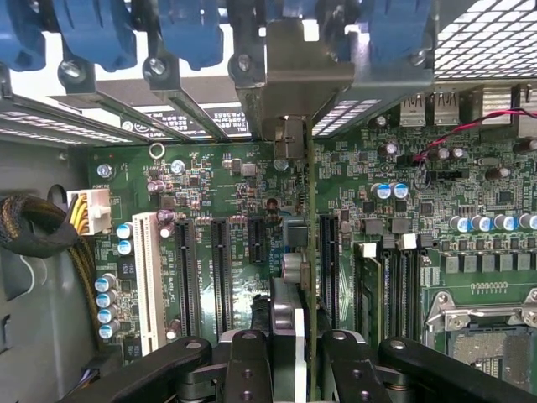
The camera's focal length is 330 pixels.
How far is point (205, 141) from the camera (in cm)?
18.4
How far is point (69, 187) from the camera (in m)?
0.18
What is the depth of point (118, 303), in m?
0.19
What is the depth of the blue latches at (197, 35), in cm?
6.6
